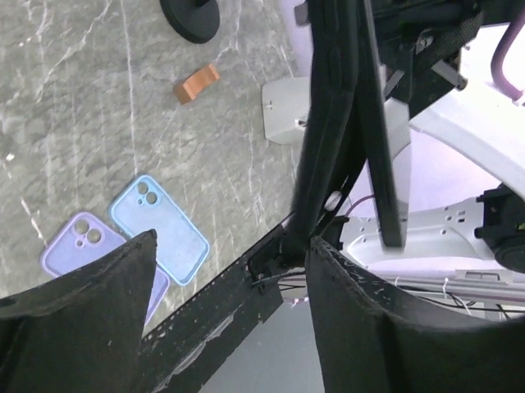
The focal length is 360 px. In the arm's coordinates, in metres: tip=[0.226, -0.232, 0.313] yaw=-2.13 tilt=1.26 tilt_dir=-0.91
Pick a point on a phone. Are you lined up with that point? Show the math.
Phone: at (143, 210)
Going straight down, the gripper lands at: (18, 257)
Offset right in the picture ≈ 0.132 m
Offset up in the picture ≈ 0.066 m
Picture right, in the arm's axes = (cos(yaw), sin(yaw)) = (cos(-2.13), sin(-2.13)) = (-0.531, -0.848)
Picture up, in the arm's axes = (-sin(yaw), cos(yaw)) = (0.848, -0.531)
Move = offset right × picture right + offset up × picture up = 0.132 × (-0.531, -0.848) + 0.066 × (0.848, -0.531) = (-0.014, -0.147) m
Goal = tip + move = (0.226, -0.232) + (-0.014, -0.147) = (0.212, -0.379) m
Distance to move = √((-0.014)² + (-0.147)²) = 0.148 m
Lined up (within 0.02 m)? 0.148 ≥ 0.02, so no
